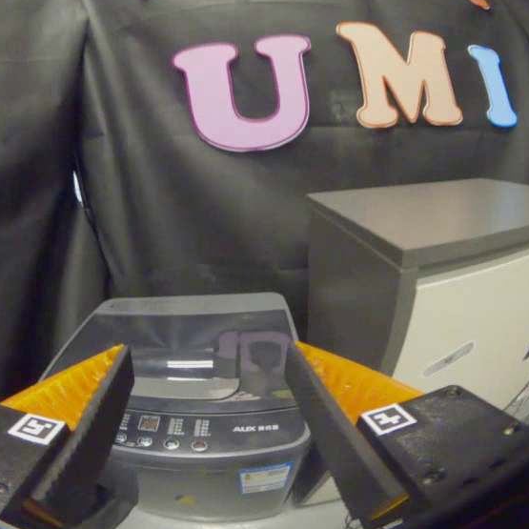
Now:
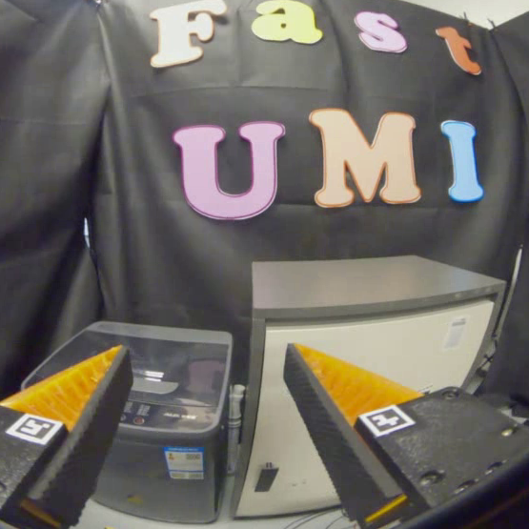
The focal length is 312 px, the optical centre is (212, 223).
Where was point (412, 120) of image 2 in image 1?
[440, 40]
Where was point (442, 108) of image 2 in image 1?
[465, 33]
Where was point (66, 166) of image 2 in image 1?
[41, 108]
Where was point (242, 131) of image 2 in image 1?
[259, 46]
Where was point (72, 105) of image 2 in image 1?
[44, 42]
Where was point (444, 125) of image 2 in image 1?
[471, 49]
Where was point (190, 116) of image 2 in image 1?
[191, 39]
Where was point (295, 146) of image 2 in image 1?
[323, 62]
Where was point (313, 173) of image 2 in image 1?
[347, 92]
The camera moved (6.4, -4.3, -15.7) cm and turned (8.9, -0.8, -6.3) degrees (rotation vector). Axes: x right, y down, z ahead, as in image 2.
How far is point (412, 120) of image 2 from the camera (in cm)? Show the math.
Match in image 1: (440, 40)
Lens distortion: too large to triangulate
Estimated depth ≈ 69.1 cm
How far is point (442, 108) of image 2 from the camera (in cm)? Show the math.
Match in image 1: (465, 33)
Lens distortion: too large to triangulate
Estimated depth ≈ 69.7 cm
